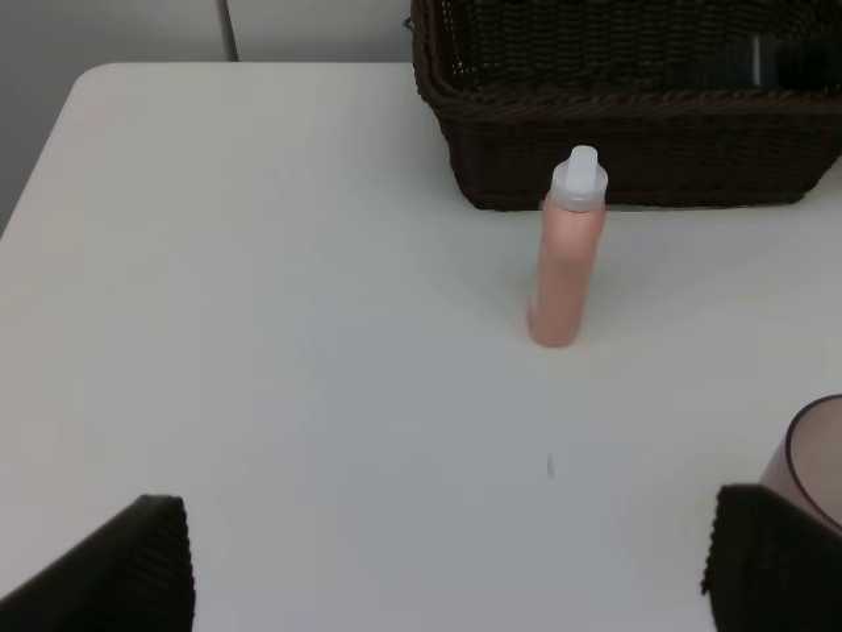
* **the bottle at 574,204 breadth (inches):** 1.1
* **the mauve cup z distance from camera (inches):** 12.7
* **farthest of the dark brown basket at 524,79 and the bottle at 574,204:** dark brown basket
